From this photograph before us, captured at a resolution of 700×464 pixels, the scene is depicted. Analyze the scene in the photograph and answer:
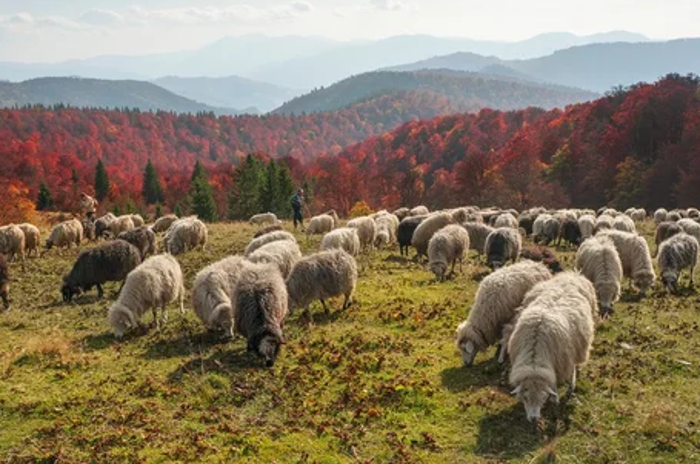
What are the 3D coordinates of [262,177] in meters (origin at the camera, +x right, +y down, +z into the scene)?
(-12.47, -7.71, 70.99)

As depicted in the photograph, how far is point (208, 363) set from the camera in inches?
450

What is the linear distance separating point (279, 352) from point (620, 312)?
10136 millimetres

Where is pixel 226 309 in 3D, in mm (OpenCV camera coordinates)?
(-3189, 2014, 12883)

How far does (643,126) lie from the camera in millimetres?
69094

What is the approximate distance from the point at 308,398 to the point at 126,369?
4.41 m

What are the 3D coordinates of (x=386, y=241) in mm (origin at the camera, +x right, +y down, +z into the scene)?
(1967, 551, 27162)

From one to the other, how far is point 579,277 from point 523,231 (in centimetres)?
2133

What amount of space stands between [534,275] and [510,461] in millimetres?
5580

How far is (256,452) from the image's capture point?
8088mm

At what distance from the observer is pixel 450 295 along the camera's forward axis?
1697 centimetres

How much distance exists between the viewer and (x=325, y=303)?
16.1 m

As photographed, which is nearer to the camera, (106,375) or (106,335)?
(106,375)

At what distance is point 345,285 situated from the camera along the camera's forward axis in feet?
49.9

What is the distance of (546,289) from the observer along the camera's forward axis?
1111 centimetres

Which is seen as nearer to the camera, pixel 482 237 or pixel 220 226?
pixel 482 237

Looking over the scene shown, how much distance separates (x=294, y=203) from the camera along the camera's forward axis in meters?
32.7

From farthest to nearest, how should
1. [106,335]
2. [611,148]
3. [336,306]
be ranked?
[611,148] > [336,306] > [106,335]

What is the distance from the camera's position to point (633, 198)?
6282 cm

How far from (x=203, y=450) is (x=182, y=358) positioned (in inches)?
163

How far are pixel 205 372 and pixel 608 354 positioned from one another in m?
9.31

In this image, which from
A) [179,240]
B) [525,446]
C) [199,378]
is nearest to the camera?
[525,446]

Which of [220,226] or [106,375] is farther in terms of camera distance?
[220,226]
